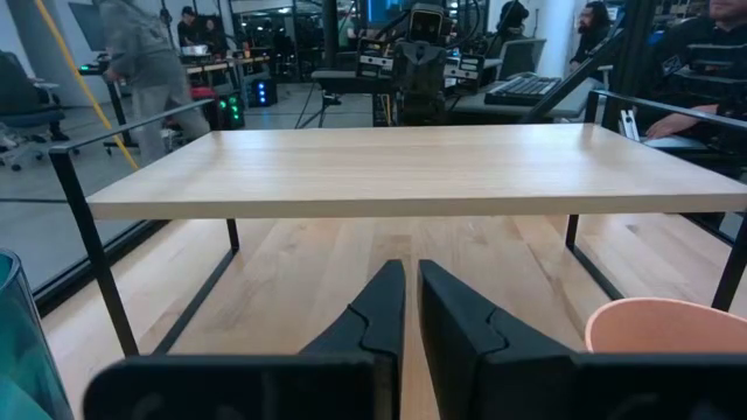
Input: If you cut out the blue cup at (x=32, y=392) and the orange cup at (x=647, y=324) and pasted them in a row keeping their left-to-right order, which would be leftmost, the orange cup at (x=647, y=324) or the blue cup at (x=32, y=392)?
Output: the blue cup
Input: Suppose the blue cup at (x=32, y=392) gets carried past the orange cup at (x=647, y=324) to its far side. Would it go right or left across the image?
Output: right
